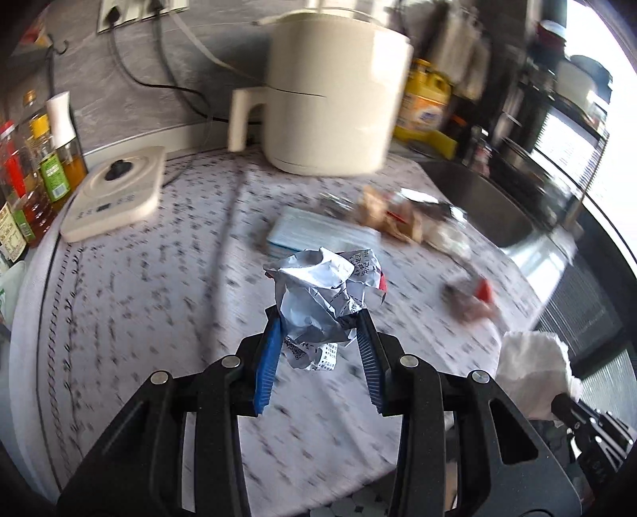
<question>Determine whether pixel [146, 116] or the patterned counter at [159, 302] is closer to the camera.
A: pixel [146, 116]
B: the patterned counter at [159, 302]</question>
<answer>B: the patterned counter at [159, 302]</answer>
<question>Can you tell how far the crumpled silver printed wrapper at [325, 294] is from the camera?
A: 0.107 meters
B: 0.243 meters
C: 0.366 meters
D: 0.161 meters</question>
<answer>A: 0.107 meters</answer>
<question>the cream air fryer at [331, 100] further than 0.2 meters from cam
A: No
B: Yes</question>
<answer>B: Yes</answer>
<question>i need the depth for pixel [288, 249]
A: 0.143 meters
B: 0.237 meters</question>
<answer>B: 0.237 meters</answer>
<question>What's nearer the camera in this picture, the flat cream appliance at [116, 195] or pixel [514, 173]?
A: the flat cream appliance at [116, 195]
B: pixel [514, 173]</question>
<answer>A: the flat cream appliance at [116, 195]</answer>
<question>what is the distance from camera to pixel [360, 175] minus the distance to pixel [222, 267]
A: 0.083 meters
B: 0.117 meters
C: 0.165 meters
D: 0.059 meters</question>
<answer>C: 0.165 meters</answer>
<question>Can you tell if pixel [199, 105] is closer to the camera than pixel [452, 395]?
A: Yes
B: No</question>
<answer>B: No</answer>
